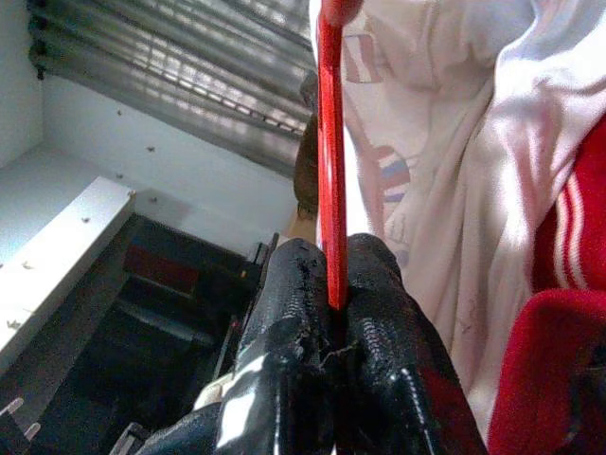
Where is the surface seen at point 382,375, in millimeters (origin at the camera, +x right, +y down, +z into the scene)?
(12, 23, 57)

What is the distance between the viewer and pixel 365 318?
0.064 meters

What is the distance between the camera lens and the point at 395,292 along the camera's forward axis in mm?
68

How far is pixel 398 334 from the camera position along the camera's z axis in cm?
6.0

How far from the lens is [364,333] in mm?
62

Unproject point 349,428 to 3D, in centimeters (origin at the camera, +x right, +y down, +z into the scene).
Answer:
(0.7, 3.2, 6.0)

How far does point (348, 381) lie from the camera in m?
0.061

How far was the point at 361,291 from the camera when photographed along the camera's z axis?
0.224 ft

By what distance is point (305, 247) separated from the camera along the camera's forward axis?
0.080 m

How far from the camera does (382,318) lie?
0.063 metres

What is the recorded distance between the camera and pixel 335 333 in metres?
0.065
